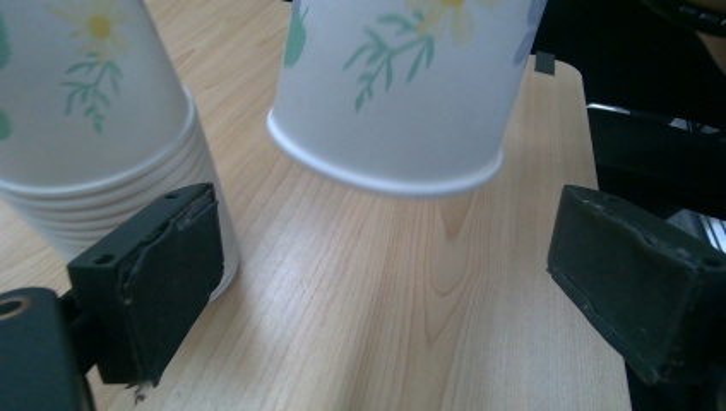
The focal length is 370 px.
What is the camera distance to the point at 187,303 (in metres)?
0.080

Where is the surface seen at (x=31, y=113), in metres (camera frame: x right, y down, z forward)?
(-0.089, -0.025, 0.099)

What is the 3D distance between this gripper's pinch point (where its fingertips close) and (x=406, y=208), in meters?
0.144

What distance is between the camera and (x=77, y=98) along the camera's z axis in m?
0.102

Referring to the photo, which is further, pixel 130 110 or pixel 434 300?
pixel 434 300

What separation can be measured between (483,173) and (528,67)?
0.357 meters

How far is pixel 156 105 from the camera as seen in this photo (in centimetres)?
12.2

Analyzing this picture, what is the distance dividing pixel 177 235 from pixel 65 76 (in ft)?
0.200

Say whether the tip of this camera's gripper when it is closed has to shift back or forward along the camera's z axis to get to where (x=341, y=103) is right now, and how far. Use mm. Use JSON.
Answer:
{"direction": "back", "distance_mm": 24}

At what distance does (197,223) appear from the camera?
0.274ft

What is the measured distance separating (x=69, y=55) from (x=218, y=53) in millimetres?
303

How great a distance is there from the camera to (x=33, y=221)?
5.15 inches

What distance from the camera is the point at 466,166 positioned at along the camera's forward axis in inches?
3.89

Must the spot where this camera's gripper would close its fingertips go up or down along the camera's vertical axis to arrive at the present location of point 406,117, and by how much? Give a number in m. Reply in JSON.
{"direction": "up", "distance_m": 0.023}

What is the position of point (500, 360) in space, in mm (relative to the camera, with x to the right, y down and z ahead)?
(71, 80, 191)

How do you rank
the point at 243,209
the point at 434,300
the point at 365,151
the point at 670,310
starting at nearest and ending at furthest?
the point at 670,310 → the point at 365,151 → the point at 434,300 → the point at 243,209

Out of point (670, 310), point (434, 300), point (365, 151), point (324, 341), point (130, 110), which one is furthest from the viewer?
point (434, 300)

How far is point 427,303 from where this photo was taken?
0.683 feet

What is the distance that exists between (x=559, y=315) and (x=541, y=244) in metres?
0.050

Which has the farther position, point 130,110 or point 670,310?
point 130,110

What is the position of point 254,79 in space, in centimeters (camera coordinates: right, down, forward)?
(-10.1, -11.7, 34.3)

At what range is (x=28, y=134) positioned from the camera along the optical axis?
10.2 centimetres

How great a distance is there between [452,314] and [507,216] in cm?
8.9

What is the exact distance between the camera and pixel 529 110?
0.345m

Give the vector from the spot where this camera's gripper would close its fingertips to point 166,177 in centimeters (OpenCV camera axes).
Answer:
(-8.1, -1.2, 2.2)

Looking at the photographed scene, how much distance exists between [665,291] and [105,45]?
0.142 m

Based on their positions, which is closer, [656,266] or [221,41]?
[656,266]
